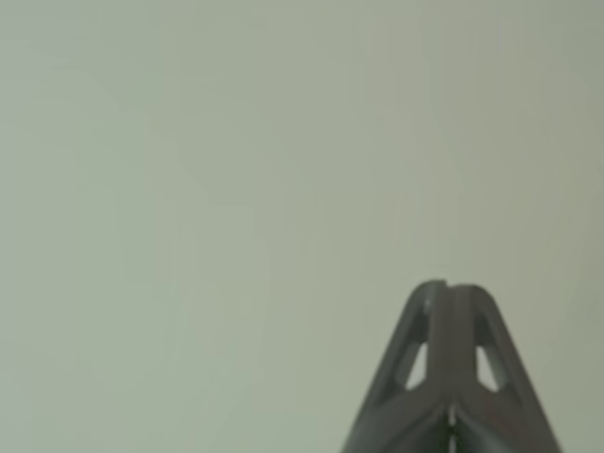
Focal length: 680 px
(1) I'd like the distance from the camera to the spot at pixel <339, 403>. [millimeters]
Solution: I'd say 801 mm.
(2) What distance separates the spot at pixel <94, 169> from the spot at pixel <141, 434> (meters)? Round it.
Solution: The distance is about 0.32 m.
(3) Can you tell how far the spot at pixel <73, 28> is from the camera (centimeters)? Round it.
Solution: Estimated at 68 cm.
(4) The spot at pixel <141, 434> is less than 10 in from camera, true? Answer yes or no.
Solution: No.
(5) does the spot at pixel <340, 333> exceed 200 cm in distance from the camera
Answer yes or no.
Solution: No.
